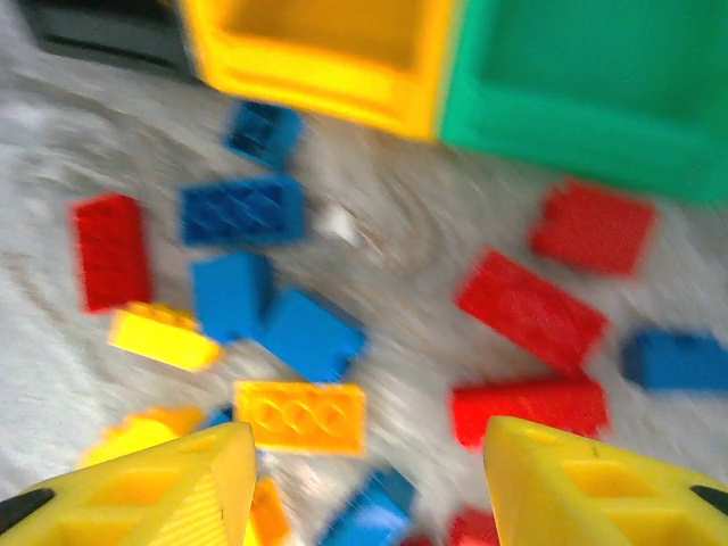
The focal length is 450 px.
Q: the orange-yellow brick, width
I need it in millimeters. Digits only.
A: 34
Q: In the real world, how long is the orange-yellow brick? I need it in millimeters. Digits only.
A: 68
